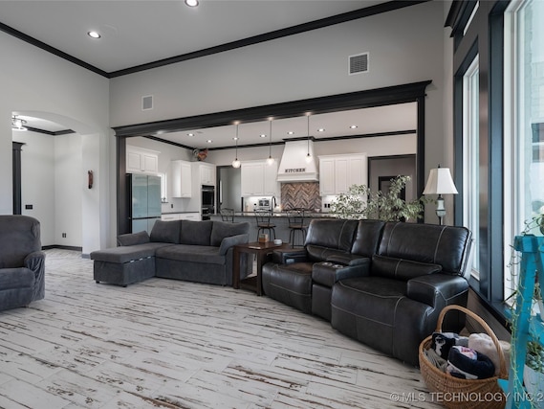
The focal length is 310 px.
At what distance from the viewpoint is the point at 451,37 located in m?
3.56

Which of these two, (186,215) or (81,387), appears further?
(186,215)

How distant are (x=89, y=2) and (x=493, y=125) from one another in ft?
15.5

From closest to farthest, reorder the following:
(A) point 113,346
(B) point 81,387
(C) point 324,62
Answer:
(B) point 81,387 → (A) point 113,346 → (C) point 324,62

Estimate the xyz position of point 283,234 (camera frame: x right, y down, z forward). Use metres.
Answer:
(0.27, 0.73, 7.61)

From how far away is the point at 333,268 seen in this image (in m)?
2.99

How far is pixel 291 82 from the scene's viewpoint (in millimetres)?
4701

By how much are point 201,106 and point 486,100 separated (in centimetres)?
423

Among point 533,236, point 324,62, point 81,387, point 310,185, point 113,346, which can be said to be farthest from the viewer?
point 310,185

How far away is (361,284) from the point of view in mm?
2698

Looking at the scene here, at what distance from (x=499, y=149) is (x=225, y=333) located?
2.67 meters

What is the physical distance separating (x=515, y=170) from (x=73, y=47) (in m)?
6.21

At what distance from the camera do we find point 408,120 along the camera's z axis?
7.20 metres

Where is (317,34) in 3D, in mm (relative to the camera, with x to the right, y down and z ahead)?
(661, -2470, 4490)

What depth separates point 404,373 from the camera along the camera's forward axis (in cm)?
219

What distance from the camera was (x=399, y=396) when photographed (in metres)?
1.93

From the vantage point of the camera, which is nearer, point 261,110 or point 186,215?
point 261,110

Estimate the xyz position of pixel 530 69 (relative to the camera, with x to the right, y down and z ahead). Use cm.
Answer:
(171, -90, 211)

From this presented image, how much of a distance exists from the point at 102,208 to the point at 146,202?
953mm

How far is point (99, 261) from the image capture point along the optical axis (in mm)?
4357

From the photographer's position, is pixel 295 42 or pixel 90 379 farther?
pixel 295 42

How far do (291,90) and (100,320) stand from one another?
3922 millimetres

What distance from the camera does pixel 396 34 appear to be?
159 inches
